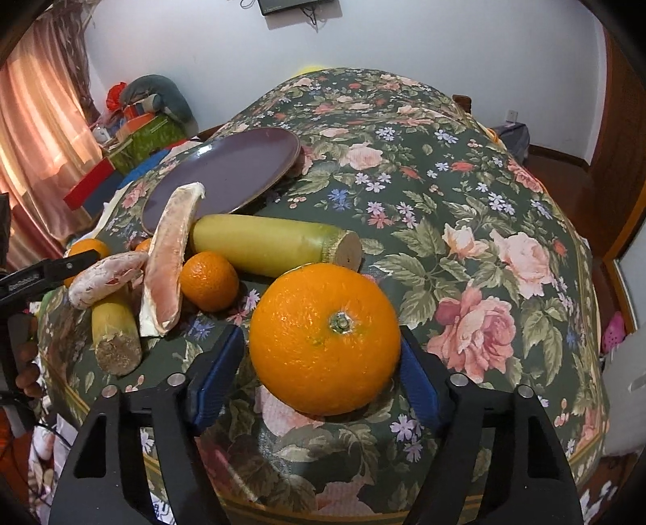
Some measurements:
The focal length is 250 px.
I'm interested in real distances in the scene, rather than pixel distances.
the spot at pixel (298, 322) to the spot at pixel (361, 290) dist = 3 centimetres
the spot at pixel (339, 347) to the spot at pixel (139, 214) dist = 32 centimetres
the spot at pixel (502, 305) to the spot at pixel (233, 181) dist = 27 centimetres
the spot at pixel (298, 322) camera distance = 9 centimetres
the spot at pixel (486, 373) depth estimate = 10 centimetres
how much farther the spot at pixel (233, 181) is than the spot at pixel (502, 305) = 13 centimetres
